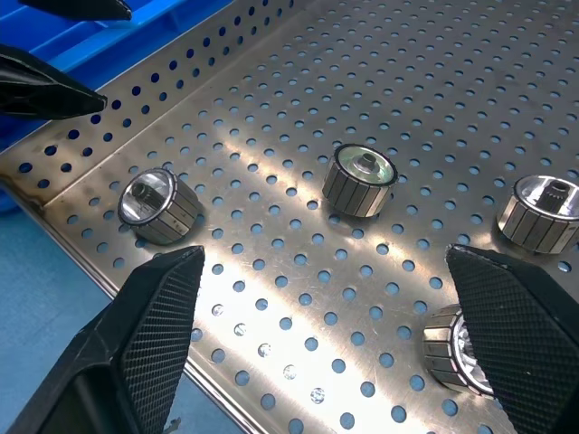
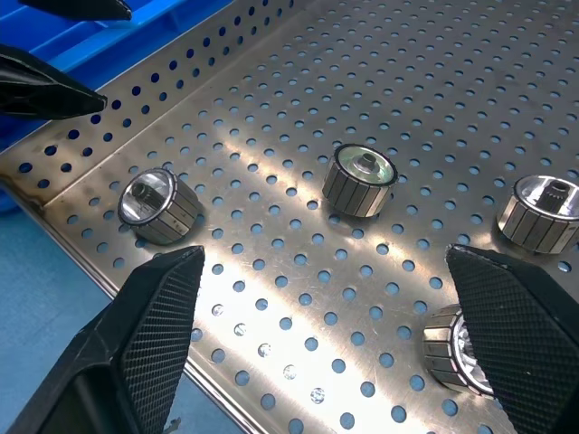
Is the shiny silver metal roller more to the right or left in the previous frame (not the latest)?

Left

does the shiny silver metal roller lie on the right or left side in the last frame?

Left

